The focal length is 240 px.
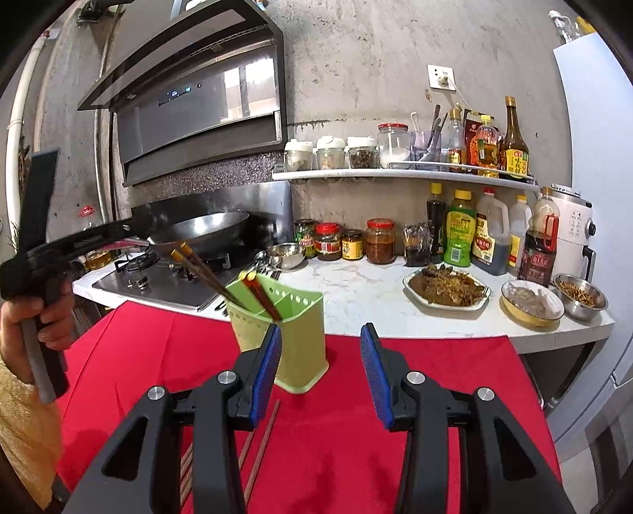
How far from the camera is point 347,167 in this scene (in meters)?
0.647

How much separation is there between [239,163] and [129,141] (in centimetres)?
65.3

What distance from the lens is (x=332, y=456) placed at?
22.8 centimetres

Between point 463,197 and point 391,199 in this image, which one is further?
point 391,199

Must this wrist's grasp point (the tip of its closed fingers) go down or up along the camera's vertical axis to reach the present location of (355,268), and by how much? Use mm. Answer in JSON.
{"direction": "up", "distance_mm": 41}

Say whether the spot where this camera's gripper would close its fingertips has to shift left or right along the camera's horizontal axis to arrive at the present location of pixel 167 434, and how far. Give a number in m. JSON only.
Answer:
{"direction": "left", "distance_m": 0.049}

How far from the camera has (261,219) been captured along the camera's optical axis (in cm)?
86.4

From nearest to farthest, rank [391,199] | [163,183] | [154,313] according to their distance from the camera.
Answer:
[154,313], [391,199], [163,183]

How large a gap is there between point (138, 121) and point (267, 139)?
695 mm

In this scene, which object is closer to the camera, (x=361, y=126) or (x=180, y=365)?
(x=180, y=365)

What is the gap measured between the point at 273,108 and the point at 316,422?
0.815 metres

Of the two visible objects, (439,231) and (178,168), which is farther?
(178,168)

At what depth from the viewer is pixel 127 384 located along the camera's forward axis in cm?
30.7

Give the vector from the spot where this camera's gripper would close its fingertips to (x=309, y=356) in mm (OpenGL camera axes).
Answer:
(-14, -81, -192)

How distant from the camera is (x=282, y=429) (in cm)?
26.6

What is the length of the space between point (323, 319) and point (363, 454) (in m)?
0.188

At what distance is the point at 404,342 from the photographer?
40.7cm

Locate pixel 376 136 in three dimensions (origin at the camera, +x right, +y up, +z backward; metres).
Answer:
(0.180, 0.416, -0.663)

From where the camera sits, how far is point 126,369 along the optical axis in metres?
0.339

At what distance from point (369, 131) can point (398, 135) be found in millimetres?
132

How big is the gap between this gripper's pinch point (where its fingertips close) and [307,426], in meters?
0.219

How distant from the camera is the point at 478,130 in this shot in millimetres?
514

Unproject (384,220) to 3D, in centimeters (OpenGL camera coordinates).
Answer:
(20.7, 15.8, -73.9)

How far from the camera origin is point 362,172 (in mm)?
599

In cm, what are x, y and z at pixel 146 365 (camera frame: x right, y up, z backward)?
(-33.4, -18.5, -35.7)

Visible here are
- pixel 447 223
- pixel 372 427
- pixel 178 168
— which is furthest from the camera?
pixel 178 168

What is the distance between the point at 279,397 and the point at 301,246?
0.521 m
